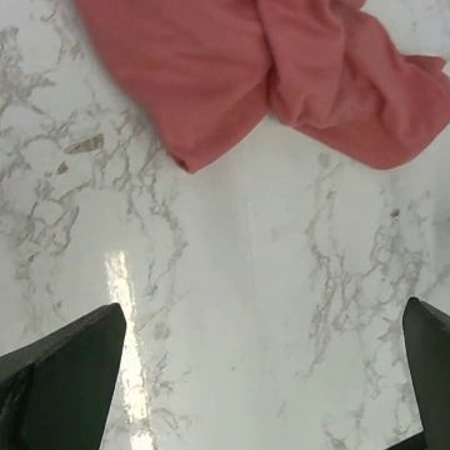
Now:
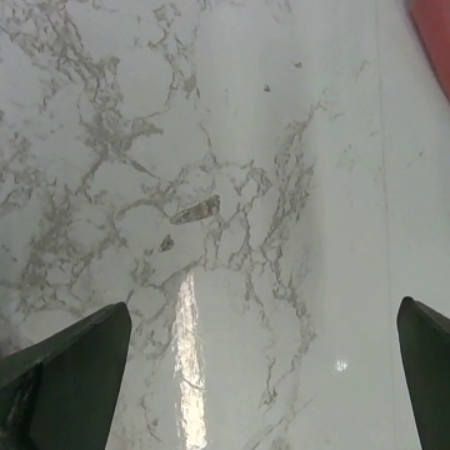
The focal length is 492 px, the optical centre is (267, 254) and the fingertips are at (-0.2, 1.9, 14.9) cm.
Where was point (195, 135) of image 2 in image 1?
[82, 88]
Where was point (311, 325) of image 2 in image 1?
[183, 236]
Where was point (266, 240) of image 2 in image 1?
[143, 169]
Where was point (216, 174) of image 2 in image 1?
[100, 117]
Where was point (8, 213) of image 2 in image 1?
out of view
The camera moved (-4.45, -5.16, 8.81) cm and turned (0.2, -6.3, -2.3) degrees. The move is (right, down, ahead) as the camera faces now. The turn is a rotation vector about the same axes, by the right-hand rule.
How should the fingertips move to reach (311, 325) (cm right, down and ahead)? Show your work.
Same point in image 1: (183, 236)
Lens distortion: small
Without the rotation = (183, 236) rotated by (-0.2, 6.3, 2.3) degrees = (239, 236)
Disparity in y = 236 - 325 = -89 px
Pixels from centre = 236 - 254 = -18 px
Depth = (focal length * move down - pixels from centre * move ahead) / disparity = (492 * (-5.16) - (-18) * 8.81) / (-89) = (-2538.72 - (-158.58)) / (-89) = -2380.14 / (-89) = 26.7 cm
Right of the camera = (x - centre x) * depth / focal length = (311 - 267) * 26.7 / 492 = 2.4 cm
Down from the camera = (y - centre y) * depth / focal length = (325 - 254) * 26.7 / 492 = 3.9 cm
From the fingertips = (right, down, depth) - fingertips = (2.4, 3.9, 26.7) - (-0.2, 1.9, 14.9) = (2.6, 2.0, 11.8) cm
Would closing now pinch that exact spot? no
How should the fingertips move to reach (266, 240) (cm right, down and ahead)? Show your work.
Same point in image 1: (143, 169)
Lens distortion: small
Without the rotation = (143, 169) rotated by (-0.2, 6.3, 2.3) degrees = (203, 169)
Disparity in y = 169 - 240 = -71 px
Pixels from centre = 169 - 254 = -85 px
Depth = (focal length * move down - pixels from centre * move ahead) / disparity = (492 * (-5.16) - (-85) * 8.81) / (-71) = (-2538.72 - (-748.85)) / (-71) = -1789.87 / (-71) = 25.2 cm
Right of the camera = (x - centre x) * depth / focal length = (266 - 267) * 25.2 / 492 = -0.1 cm
Down from the camera = (y - centre y) * depth / focal length = (240 - 254) * 25.2 / 492 = -0.7 cm
From the fingertips = (right, down, depth) - fingertips = (-0.1, -0.7, 25.2) - (-0.2, 1.9, 14.9) = (0.1, -2.6, 10.3) cm
Would closing now pinch that exact spot? no
